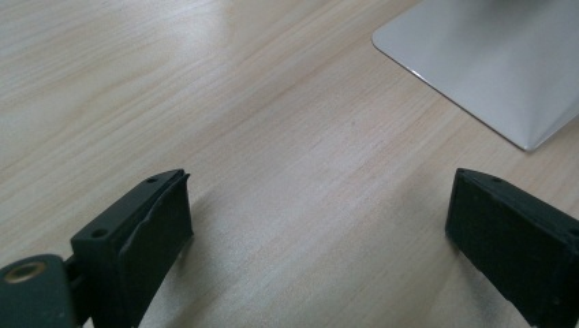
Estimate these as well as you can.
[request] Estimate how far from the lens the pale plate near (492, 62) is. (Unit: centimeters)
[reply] about 14.0 cm
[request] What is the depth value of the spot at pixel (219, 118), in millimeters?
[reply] about 123 mm
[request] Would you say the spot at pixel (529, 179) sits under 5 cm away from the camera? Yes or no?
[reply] no
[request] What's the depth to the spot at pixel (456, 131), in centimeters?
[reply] about 12.1 cm
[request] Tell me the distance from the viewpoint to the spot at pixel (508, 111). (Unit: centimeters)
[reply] about 12.6 cm
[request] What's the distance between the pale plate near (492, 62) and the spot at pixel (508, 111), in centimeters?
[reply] about 2.9 cm
